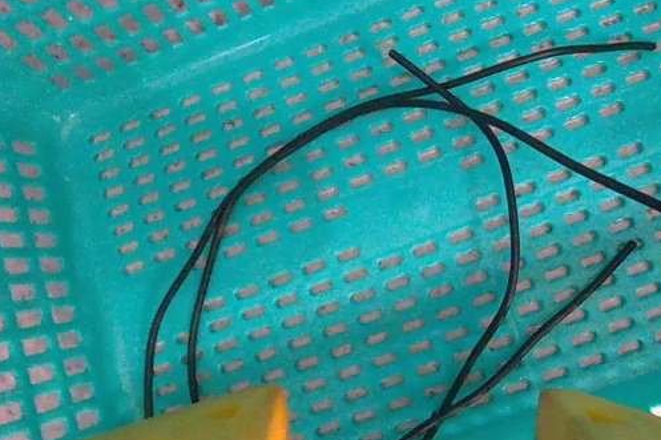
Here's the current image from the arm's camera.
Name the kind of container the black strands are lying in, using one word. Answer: basket
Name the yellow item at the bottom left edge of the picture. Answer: a gripper finger
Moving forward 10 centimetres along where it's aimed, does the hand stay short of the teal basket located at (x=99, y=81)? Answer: yes
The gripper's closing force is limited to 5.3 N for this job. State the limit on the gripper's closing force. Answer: The gripper's closing force is limited to 5.3 N.
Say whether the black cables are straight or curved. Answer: mostly curved
